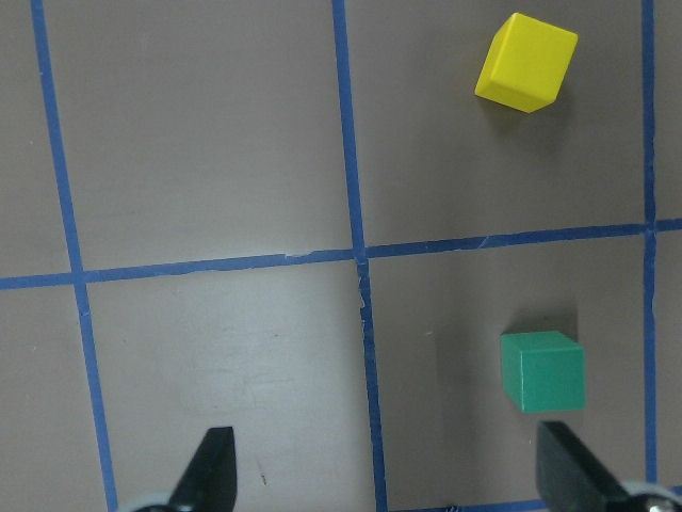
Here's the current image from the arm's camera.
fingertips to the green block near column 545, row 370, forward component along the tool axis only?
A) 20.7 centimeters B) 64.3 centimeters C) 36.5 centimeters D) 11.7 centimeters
A
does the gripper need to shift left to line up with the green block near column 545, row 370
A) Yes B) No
B
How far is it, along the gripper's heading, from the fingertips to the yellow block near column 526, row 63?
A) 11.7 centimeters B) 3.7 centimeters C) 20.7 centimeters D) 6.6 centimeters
C
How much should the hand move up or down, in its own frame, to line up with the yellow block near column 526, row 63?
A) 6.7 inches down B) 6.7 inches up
B
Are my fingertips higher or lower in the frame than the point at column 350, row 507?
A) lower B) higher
B
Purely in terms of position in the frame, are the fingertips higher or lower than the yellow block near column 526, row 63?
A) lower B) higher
A
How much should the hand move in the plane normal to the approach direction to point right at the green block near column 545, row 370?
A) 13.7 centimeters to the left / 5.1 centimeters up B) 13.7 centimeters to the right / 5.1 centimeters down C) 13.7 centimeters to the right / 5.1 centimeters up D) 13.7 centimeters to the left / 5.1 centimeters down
B
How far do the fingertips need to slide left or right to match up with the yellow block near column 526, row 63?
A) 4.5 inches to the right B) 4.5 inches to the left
A
